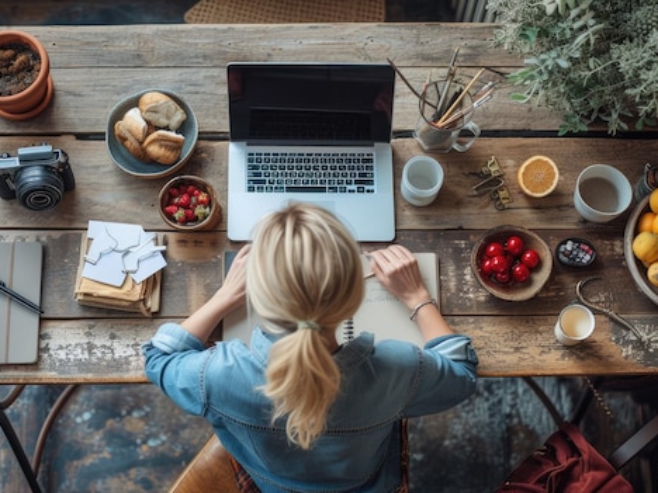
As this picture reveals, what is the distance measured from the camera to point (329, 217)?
4.28ft

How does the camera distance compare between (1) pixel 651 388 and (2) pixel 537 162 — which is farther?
(1) pixel 651 388

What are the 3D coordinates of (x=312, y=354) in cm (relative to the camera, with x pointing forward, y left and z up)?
(122, 3, -17)

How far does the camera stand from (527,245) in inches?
69.0

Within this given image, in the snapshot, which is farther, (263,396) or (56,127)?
(56,127)

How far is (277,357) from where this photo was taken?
48.5 inches

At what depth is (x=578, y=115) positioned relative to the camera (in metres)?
1.71

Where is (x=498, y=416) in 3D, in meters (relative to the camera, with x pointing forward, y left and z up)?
(2.52, -0.55, -0.55)

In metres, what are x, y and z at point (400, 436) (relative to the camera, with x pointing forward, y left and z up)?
(1.75, -0.16, -0.43)

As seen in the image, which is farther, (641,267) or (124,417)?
(124,417)

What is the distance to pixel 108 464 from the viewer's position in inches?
96.0

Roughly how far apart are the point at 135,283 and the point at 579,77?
1.05 m

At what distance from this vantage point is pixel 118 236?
1730mm

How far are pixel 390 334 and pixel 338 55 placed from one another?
71cm

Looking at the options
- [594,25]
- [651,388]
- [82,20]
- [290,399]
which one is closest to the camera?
[290,399]

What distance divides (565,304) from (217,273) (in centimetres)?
79

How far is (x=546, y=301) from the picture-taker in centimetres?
175

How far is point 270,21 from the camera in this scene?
2269 millimetres

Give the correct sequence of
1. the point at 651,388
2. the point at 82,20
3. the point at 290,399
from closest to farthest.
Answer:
the point at 290,399 → the point at 651,388 → the point at 82,20

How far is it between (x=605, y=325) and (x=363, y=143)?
2.25 ft

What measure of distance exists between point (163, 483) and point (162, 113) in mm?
1262

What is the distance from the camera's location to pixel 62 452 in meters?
2.44

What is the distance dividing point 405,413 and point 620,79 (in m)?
0.84
